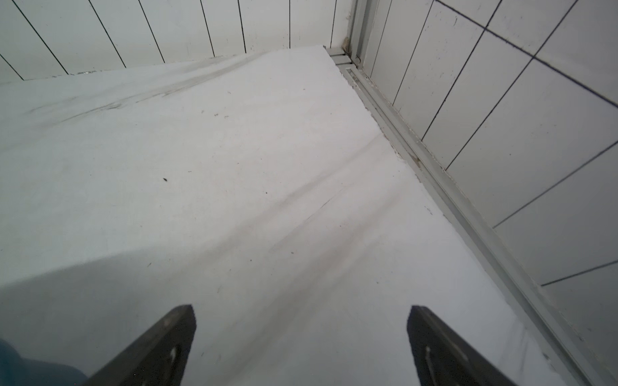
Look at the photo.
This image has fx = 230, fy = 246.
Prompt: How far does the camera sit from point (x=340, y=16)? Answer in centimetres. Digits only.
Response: 38.9

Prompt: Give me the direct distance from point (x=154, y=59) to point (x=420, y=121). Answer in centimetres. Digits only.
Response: 40.8

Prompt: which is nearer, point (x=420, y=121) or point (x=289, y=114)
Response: point (x=289, y=114)

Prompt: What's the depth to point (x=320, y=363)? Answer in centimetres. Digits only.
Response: 13.6

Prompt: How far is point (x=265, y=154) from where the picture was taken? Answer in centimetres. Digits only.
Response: 22.9

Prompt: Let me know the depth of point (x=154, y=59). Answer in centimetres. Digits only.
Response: 34.0

